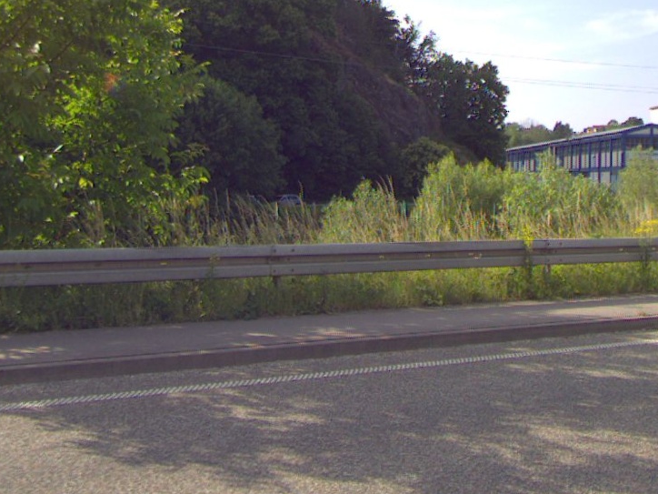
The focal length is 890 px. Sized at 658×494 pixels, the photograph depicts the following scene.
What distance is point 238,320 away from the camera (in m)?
7.85

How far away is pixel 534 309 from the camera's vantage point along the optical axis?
919cm

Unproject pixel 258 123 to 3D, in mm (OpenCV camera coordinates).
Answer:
(-6314, -10379, 77728)

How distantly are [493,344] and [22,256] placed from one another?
445cm

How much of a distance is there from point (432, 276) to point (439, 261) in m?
0.33

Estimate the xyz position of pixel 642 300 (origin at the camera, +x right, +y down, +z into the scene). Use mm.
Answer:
(3335, 537, 10061)

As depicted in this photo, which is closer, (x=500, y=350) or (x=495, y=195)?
(x=500, y=350)

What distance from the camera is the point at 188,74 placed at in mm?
10863

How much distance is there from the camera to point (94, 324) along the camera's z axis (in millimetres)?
7482

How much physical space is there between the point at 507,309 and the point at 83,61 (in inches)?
239

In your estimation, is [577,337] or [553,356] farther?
[577,337]

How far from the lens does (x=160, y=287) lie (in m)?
8.59

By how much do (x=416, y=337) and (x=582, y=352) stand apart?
4.39 feet

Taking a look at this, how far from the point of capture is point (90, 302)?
26.7ft

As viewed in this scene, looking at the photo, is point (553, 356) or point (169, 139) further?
point (169, 139)

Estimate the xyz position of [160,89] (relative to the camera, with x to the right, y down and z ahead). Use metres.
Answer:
(-1.78, -1.59, 9.21)

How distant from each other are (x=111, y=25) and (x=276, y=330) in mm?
3516

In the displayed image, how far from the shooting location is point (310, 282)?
9.58 m

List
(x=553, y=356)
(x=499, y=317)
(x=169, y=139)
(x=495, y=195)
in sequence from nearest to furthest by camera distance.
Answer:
(x=553, y=356) → (x=499, y=317) → (x=169, y=139) → (x=495, y=195)

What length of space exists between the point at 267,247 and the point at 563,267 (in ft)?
14.8

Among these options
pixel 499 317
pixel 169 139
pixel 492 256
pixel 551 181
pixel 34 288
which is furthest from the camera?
pixel 551 181

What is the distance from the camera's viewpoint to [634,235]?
12468mm

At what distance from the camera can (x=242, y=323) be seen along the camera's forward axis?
7.69m
